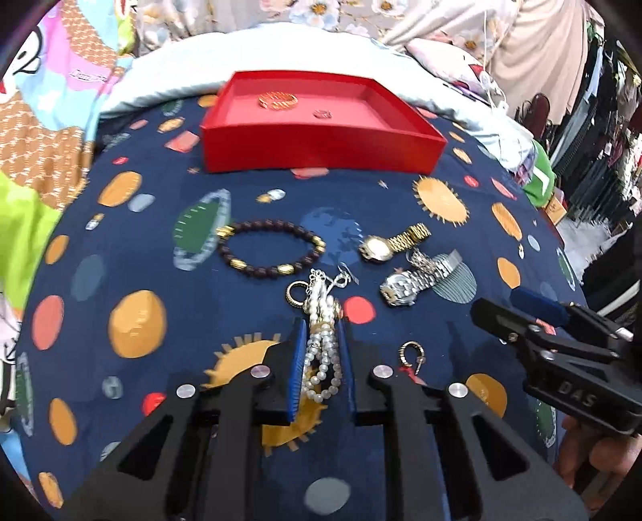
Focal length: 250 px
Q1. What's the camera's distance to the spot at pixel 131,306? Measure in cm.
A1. 12.7 cm

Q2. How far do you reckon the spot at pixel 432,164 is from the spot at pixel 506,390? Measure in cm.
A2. 23.6 cm

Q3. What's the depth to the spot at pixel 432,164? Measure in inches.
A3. 9.5 in

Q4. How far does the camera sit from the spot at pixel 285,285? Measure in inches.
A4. 6.1 in

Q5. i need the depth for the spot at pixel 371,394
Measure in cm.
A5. 6.9 cm

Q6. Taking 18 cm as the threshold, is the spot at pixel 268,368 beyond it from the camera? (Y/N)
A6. N

